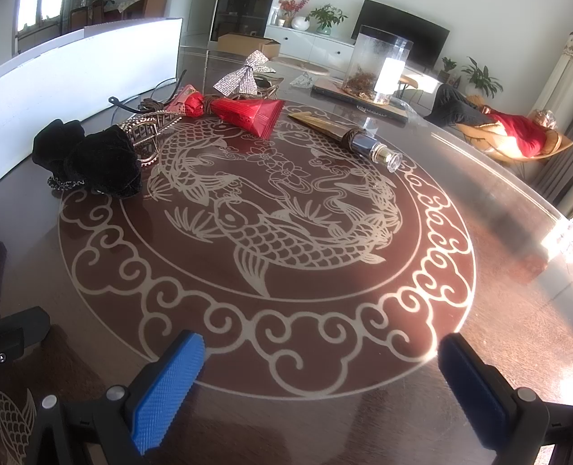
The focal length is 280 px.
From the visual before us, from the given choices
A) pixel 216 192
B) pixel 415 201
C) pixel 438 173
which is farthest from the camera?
pixel 438 173

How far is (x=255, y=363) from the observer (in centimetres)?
11.5

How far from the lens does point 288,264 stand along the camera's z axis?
158mm

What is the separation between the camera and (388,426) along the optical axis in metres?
0.100

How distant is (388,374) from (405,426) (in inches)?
1.16

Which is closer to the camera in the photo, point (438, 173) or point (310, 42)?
point (438, 173)

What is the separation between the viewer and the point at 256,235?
0.552 feet

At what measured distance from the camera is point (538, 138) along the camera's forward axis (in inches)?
48.25

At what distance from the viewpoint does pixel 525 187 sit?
37.6cm

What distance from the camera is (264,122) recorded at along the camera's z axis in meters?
0.248

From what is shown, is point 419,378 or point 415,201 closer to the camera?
point 419,378

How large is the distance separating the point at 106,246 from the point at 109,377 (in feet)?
0.257

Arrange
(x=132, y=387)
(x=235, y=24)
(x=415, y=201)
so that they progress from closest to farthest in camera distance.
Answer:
(x=132, y=387)
(x=415, y=201)
(x=235, y=24)

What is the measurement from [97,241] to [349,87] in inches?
16.02

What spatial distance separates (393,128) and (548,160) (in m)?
2.409

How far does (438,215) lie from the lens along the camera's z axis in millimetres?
224

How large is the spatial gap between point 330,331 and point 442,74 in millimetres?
2873

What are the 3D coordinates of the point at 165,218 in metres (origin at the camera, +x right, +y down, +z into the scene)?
(-0.077, -0.010, 0.164)

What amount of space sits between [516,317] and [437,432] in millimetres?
129

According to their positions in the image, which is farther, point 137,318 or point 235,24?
point 235,24

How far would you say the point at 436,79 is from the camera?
6.836ft

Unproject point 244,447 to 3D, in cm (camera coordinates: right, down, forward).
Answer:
(-2.0, 8.6, 8.7)

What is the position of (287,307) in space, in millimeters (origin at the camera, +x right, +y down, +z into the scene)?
(0, 38, 138)
